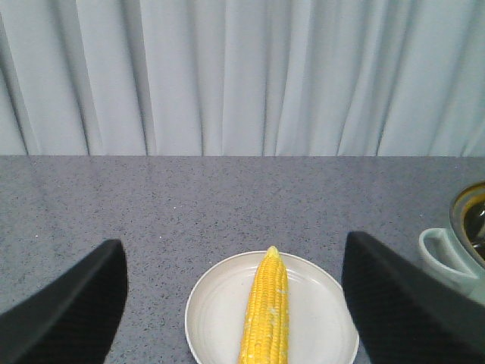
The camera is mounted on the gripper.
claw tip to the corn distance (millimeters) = 295
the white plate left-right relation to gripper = right
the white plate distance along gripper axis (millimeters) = 223
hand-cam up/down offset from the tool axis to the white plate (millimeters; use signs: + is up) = -263
